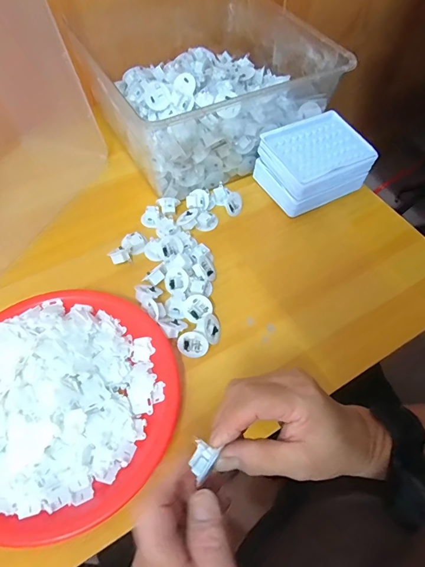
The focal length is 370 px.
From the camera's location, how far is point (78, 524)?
0.310 meters

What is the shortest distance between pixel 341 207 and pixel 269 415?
0.379m

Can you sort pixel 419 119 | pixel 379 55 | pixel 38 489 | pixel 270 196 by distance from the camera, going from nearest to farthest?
pixel 38 489, pixel 270 196, pixel 379 55, pixel 419 119

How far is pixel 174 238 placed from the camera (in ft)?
1.509

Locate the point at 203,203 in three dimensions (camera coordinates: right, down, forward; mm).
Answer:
(-12, -109, 502)

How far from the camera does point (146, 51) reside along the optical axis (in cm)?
62.8

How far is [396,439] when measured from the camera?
0.288m

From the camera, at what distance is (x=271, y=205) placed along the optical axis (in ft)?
1.755

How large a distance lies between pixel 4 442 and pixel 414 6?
1.103 m

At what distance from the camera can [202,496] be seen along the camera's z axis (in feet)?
0.753

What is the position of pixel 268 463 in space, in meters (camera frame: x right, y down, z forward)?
(0.038, 0.124, 0.254)

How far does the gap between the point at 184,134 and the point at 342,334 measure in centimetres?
31.5

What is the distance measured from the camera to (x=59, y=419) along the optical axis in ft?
1.101

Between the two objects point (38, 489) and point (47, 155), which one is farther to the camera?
point (47, 155)

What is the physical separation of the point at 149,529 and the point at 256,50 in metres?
0.700

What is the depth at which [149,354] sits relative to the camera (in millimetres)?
390

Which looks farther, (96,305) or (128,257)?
(128,257)

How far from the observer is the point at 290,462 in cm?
25.3

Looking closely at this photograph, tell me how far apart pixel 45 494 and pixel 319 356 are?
0.976 feet

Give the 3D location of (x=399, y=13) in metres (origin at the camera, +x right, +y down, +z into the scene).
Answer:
(0.433, -0.626, 0.857)

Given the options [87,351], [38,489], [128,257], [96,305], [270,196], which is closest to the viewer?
[38,489]

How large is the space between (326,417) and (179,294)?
0.223 meters

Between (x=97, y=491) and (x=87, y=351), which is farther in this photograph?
(x=87, y=351)
